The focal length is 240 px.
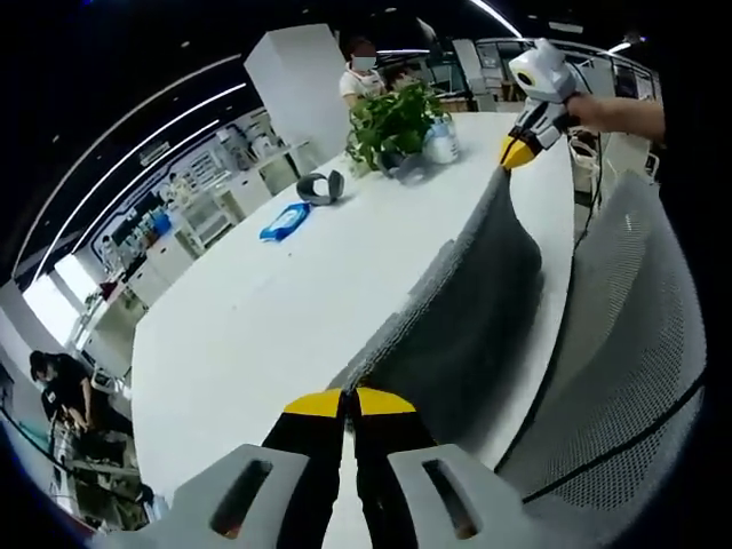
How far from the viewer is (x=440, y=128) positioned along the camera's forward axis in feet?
2.06

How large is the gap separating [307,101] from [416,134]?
286.5 cm

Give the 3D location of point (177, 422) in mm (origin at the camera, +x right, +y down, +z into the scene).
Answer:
(-371, 299, 331)

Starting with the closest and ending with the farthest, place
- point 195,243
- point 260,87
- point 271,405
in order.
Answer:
point 271,405, point 195,243, point 260,87

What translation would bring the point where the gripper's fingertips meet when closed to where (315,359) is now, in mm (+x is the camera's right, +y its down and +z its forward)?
(-61, 74, 229)

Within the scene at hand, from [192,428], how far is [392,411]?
46.4 centimetres

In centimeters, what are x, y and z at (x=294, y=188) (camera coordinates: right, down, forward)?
(-30.0, -43.6, 109.0)

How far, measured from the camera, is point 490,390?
229mm

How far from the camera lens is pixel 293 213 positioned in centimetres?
76.2

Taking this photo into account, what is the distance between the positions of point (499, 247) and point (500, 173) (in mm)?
110

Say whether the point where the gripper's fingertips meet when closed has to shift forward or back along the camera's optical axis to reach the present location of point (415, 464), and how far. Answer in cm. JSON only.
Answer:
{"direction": "back", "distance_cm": 7.4}

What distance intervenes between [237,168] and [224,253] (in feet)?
9.31

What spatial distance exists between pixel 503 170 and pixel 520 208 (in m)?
0.25

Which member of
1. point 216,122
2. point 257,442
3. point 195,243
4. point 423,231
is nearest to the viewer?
point 257,442

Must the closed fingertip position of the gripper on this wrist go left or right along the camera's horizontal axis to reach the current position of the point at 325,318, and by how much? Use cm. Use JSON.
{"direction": "left", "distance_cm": 5.1}

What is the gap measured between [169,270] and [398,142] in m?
2.58

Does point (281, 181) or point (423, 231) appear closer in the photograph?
point (423, 231)

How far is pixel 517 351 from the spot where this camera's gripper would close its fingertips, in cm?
24.2

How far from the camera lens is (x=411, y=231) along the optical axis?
1.637ft

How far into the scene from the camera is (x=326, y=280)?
0.48 metres

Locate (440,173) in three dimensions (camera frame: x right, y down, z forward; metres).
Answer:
(0.261, -0.325, 0.667)

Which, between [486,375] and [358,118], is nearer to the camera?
[486,375]

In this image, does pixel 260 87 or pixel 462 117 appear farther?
pixel 260 87

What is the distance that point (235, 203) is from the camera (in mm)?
2444

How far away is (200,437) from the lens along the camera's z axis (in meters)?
0.30

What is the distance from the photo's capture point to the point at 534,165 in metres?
0.54

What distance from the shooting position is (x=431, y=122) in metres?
0.64
